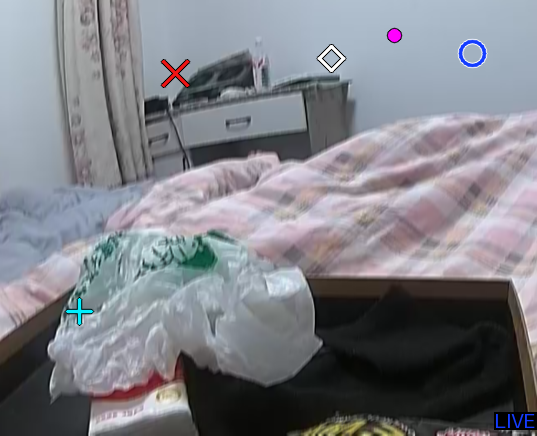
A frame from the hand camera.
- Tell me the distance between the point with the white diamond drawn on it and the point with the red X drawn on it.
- 0.85 m
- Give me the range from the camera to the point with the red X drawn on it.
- 2.59 m
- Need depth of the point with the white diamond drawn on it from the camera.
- 2.22 m
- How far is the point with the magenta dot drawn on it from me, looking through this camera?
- 2.07 m
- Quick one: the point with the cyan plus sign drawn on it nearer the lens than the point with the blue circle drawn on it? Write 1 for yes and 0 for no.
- 1
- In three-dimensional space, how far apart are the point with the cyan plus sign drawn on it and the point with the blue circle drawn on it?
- 2.05 m
